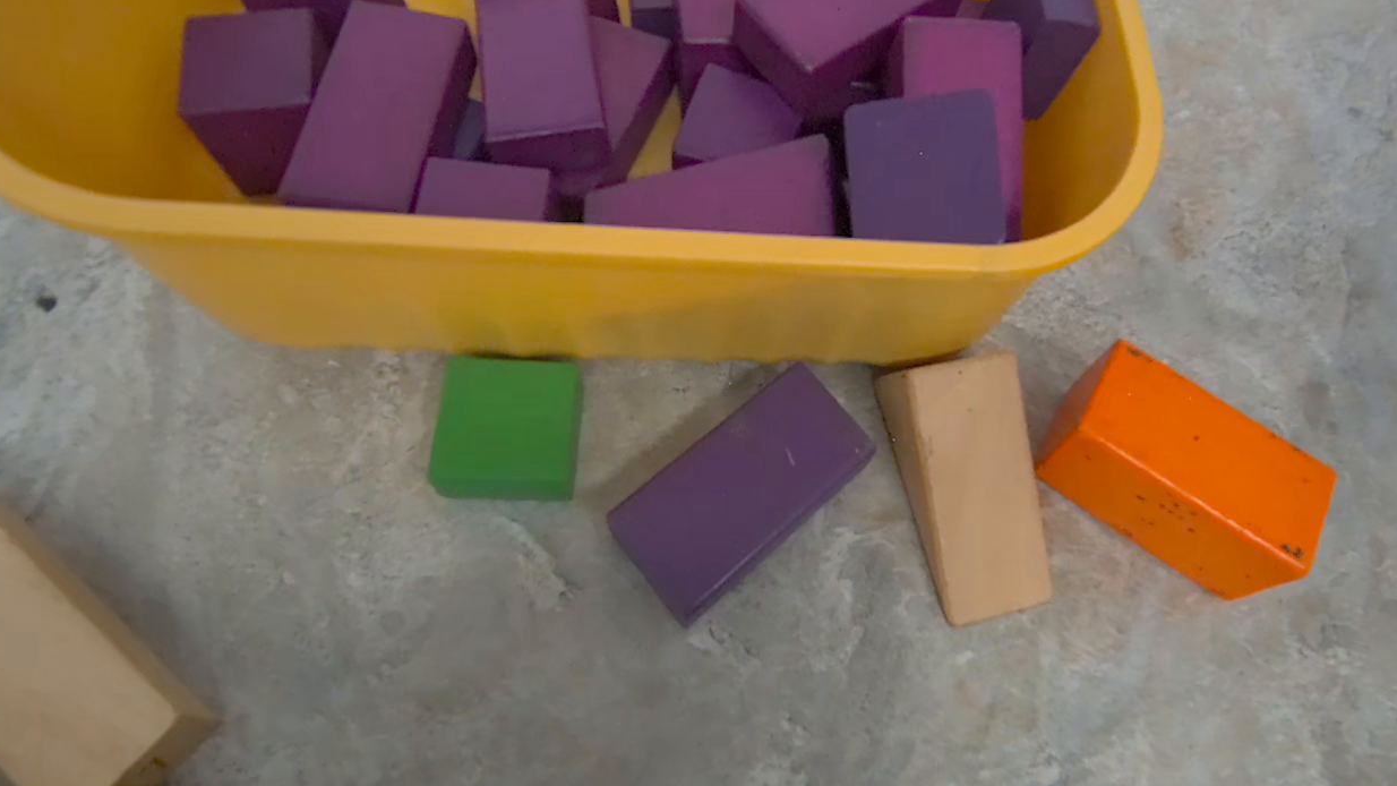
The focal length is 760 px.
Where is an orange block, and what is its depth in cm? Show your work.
Position in the image: (1159, 459)
Opposite edges: (1146, 550), (1234, 409)
Apparent span = √((1234 - 1146)² + (550 - 409)²) = 166 px
True span ≈ 3.8 cm
Depth = focal length × true span / apparent span = 760 × 3.8 / 166 = 17.4 cm
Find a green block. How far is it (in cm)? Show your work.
Position in the image: (511, 402)
Opposite edges: (436, 426), (577, 433)
Apparent span = √((577 - 436)² + (433 - 426)²) = 141 px
True span ≈ 3.2 cm
Depth = focal length × true span / apparent span = 760 × 3.2 / 141 = 17.2 cm
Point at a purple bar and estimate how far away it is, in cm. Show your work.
Position in the image: (700, 526)
Opposite edges: (643, 574), (838, 405)
Apparent span = √((838 - 643)² + (574 - 405)²) = 258 px
True span ≈ 5.9 cm
Depth = focal length × true span / apparent span = 760 × 5.9 / 258 = 17.4 cm
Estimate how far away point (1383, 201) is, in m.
0.257
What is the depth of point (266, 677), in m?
0.163
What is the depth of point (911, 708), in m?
0.177
